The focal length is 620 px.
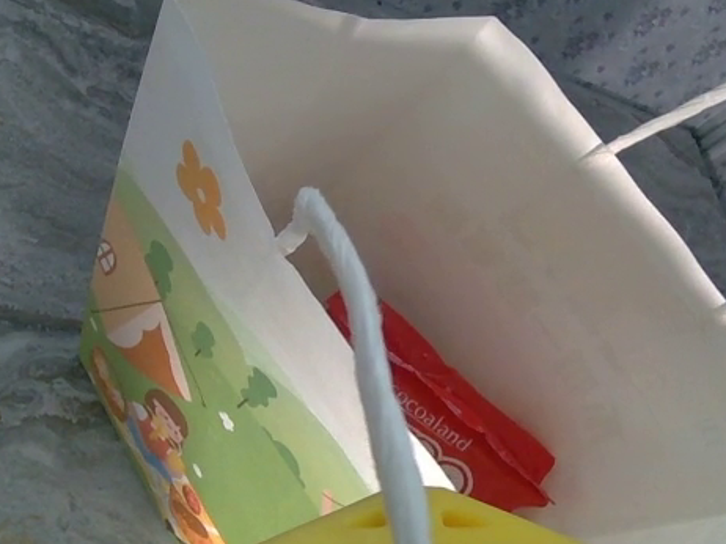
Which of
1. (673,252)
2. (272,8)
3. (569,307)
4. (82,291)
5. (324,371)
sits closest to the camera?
(324,371)

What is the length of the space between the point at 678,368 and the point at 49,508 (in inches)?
12.03

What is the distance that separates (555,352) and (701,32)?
0.685 metres

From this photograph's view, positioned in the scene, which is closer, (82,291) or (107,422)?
(107,422)

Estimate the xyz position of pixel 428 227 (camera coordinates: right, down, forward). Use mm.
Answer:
(28, -19, 262)

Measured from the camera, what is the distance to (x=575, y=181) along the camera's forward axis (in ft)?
0.724

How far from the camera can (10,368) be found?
0.340 m

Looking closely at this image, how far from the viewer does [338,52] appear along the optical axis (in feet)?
0.647

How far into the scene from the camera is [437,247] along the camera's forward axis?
0.265m

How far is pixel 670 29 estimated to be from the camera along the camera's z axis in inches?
28.95

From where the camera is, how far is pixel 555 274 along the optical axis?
241 mm

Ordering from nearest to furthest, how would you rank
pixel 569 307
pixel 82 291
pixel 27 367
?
pixel 569 307 < pixel 27 367 < pixel 82 291

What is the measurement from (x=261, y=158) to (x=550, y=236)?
113 mm

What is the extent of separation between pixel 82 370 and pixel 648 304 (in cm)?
29.9

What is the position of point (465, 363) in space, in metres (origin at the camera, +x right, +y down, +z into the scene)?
(0.047, 0.042, 0.277)

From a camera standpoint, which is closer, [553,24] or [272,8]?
[272,8]

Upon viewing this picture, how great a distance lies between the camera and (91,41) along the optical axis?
45.8 cm

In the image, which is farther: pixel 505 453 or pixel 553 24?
pixel 553 24

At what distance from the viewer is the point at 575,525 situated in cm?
24.5

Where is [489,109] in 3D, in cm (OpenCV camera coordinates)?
(4.6, -5.9, 22.2)

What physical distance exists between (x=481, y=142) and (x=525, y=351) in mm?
91

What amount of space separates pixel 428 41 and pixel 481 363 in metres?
0.139

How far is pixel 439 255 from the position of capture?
267mm
